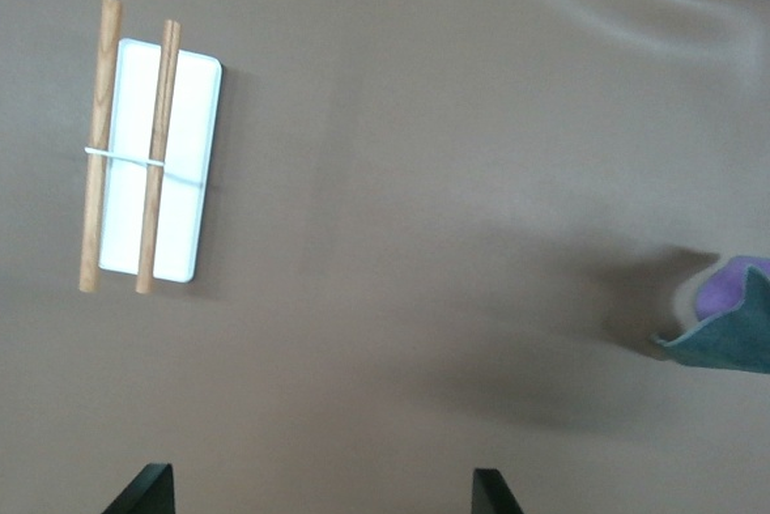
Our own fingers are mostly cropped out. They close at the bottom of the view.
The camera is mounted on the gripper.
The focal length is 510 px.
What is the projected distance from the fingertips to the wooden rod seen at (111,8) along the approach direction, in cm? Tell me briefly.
26.3cm along the approach axis.
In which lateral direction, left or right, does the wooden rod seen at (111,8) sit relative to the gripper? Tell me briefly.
That's left.
